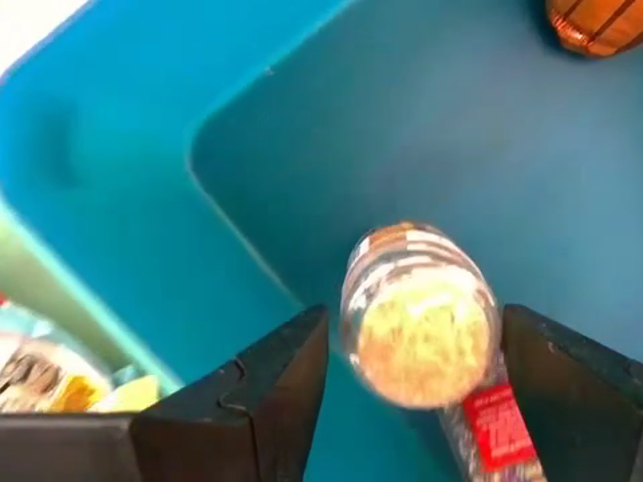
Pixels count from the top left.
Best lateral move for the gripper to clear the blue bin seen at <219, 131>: right.
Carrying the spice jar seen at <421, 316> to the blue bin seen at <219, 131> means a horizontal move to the left in the frame.
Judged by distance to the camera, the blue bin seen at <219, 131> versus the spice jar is farther.
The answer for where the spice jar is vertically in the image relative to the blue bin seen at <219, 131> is down.
